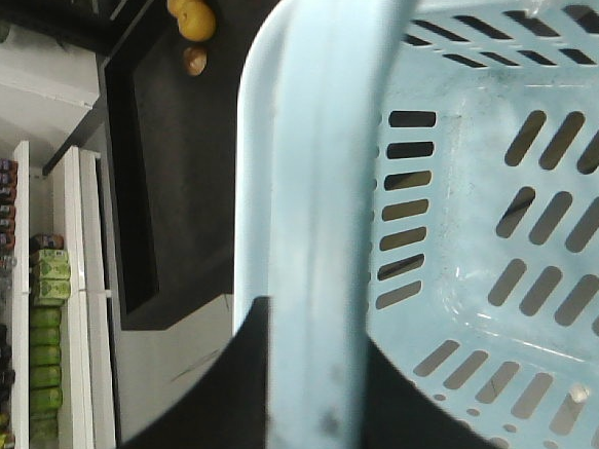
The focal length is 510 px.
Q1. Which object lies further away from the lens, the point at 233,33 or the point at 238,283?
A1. the point at 233,33

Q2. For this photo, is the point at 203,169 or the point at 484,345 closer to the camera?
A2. the point at 484,345

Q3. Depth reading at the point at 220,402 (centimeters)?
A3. 8cm

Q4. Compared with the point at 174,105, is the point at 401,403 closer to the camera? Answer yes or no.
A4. yes

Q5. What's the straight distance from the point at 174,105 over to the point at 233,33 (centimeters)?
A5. 23cm

